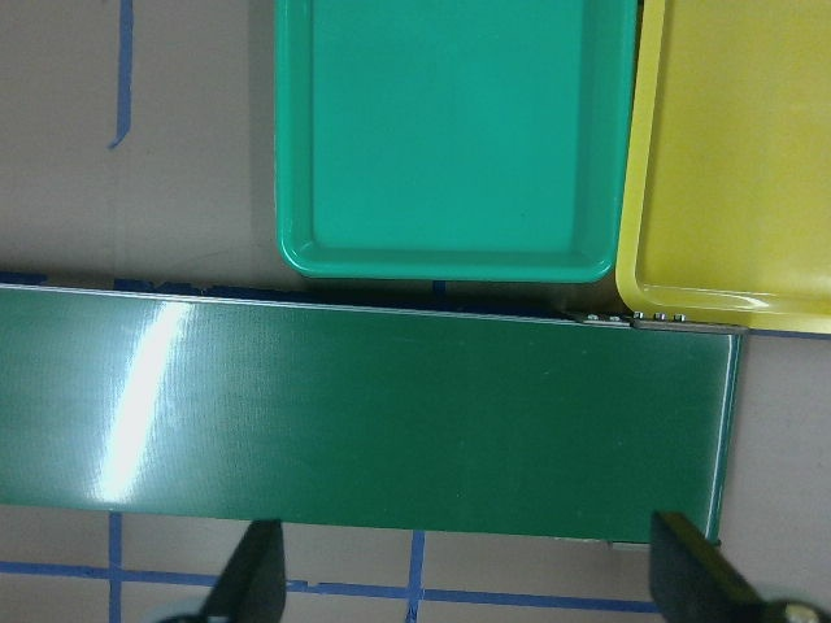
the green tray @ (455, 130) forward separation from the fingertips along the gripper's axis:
31.1 centimeters
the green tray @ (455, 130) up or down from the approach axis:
up
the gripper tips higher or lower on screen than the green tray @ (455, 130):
lower
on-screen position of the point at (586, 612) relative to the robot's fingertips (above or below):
below
